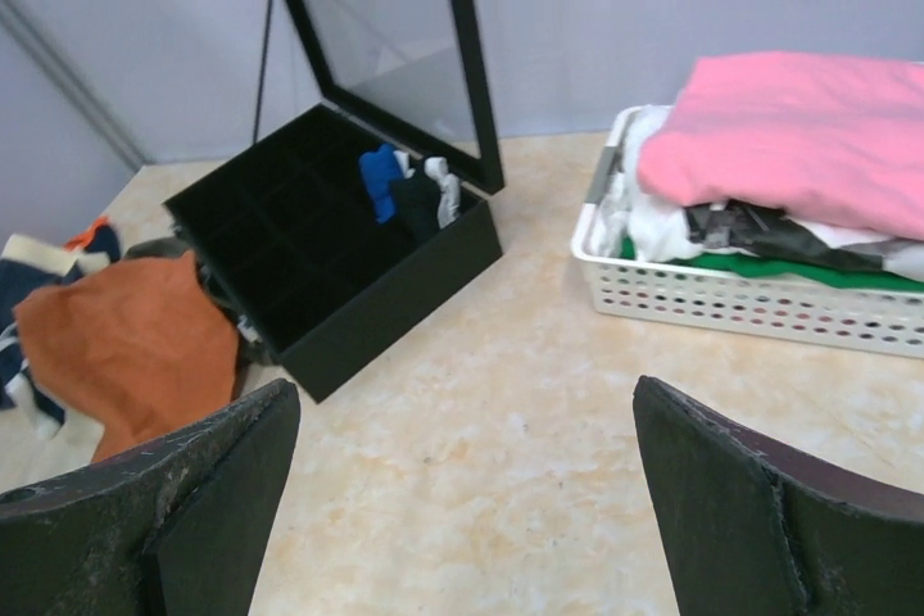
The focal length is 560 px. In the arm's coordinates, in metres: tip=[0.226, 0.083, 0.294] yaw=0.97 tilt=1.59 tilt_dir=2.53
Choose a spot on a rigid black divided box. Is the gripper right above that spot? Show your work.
Rigid black divided box: pixel (327, 275)
Where the gripper would land: below the image
Error right in the image ≈ -0.203 m
Error up in the image ≈ 0.306 m
Image right, in the arm's axes = (cos(yaw), sin(yaw)) = (cos(0.97), sin(0.97)) = (0.565, 0.825)
Image up, in the arm's axes = (-sin(yaw), cos(yaw)) = (-0.825, 0.565)
Move = error right * image right + error up * image up = -0.203 * (0.565, 0.825) + 0.306 * (-0.825, 0.565) = (-0.367, 0.005) m
Goal = tip + move = (0.226, 0.083) + (-0.367, 0.005) = (-0.141, 0.088) m
Length of the move = sqrt((-0.367)^2 + 0.005^2) = 0.367 m
Lined up (within 0.02 m)? 0.367 >= 0.02, so no
